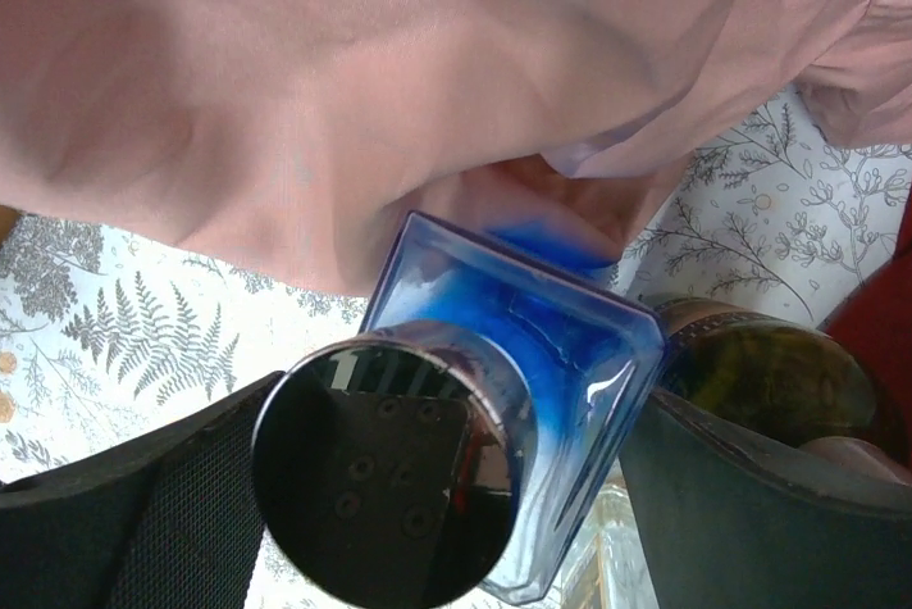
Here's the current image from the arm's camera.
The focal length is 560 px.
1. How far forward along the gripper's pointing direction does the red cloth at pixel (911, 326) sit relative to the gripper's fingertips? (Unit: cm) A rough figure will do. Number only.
9
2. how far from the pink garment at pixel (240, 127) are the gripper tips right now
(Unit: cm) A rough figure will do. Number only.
8
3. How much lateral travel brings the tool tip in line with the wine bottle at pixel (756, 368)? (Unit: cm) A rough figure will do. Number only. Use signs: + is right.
+9
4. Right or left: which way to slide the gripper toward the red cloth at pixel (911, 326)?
right
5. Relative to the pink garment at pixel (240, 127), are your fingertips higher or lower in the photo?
lower
